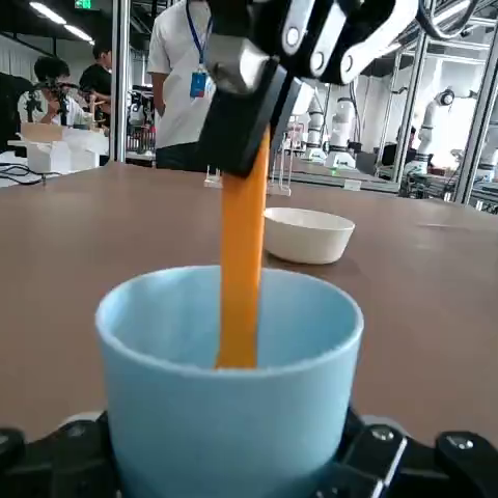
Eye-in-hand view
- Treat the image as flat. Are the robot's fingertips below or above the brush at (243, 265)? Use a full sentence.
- In the image, the robot's fingertips are below the brush at (243, 265).
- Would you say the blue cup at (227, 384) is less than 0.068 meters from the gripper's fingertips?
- Nope.
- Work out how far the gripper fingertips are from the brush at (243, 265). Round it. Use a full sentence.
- From the end effector fingertips to the brush at (243, 265) it is 6 centimeters.
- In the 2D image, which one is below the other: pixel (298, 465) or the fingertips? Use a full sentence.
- Pixel (298, 465) appears below the fingertips in the 2D image.
